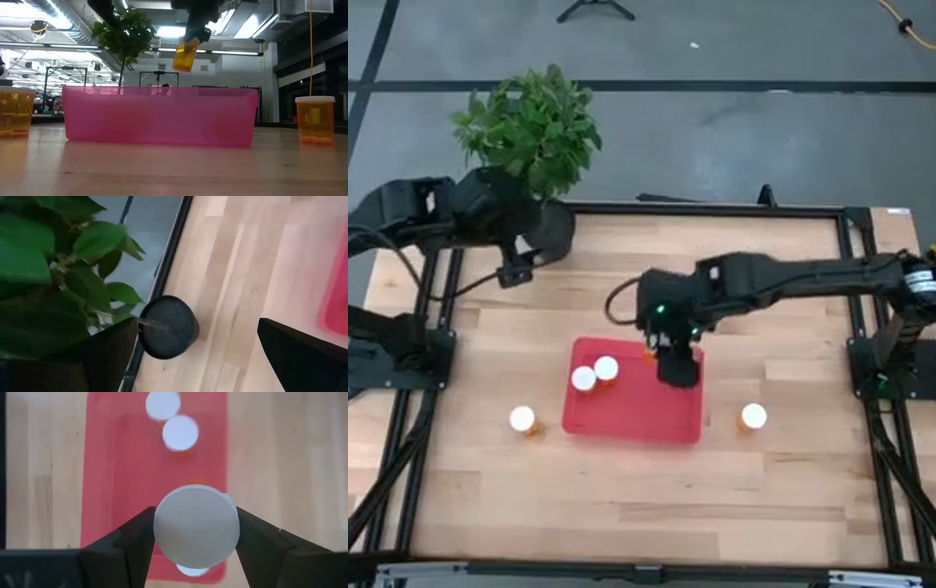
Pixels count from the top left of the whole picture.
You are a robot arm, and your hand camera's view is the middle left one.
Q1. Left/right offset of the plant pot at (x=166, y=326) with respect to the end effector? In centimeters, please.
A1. Left 2.7 cm

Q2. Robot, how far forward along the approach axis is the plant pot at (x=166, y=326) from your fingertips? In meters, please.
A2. 0.203 m

